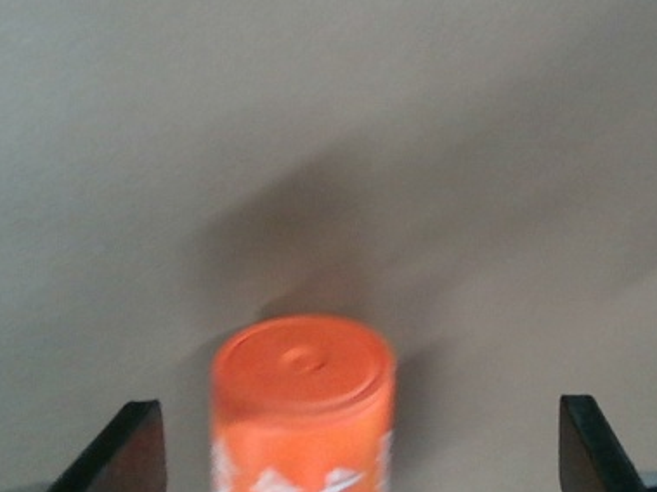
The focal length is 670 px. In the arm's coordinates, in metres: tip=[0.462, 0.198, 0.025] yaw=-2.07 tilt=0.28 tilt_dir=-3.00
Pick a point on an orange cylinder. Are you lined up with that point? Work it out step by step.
Orange cylinder: pixel (302, 439)
Going straight down, the gripper lands at: (365, 413)
Error right in the image ≈ -0.015 m
Error up in the image ≈ -0.001 m
Image right, in the arm's axes = (cos(yaw), sin(yaw)) = (cos(-2.07), sin(-2.07)) = (-0.479, -0.878)
Image up, in the arm's axes = (-sin(yaw), cos(yaw)) = (0.878, -0.479)
Move = error right × image right + error up × image up = -0.015 × (-0.479, -0.878) + (-0.001) × (0.878, -0.479) = (0.006, 0.014) m
New position = tip + move = (0.462, 0.198) + (0.006, 0.014) = (0.468, 0.212) m
Length of the move = √(0.006² + 0.014²) = 0.015 m
Lined up (within 0.02 m)? 0.015 < 0.02, so yes
